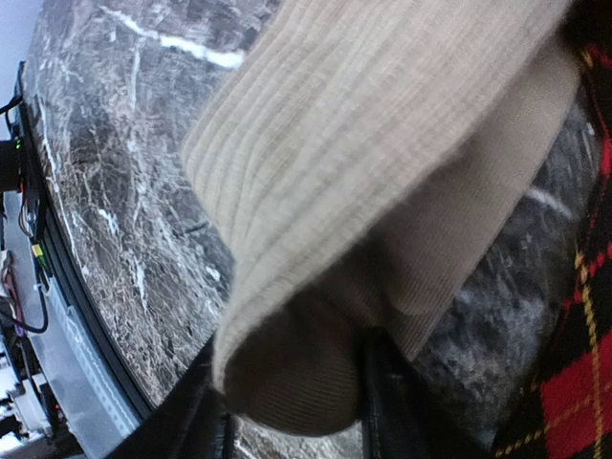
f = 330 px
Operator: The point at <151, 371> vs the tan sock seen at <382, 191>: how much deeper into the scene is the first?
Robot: Around 0.096 meters.
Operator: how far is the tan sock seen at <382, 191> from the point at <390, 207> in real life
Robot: Around 0.005 meters.
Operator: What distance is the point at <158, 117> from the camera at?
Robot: Around 0.156 meters.
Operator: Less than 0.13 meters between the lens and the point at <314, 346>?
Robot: Yes.
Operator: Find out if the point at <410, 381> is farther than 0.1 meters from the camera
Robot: No.
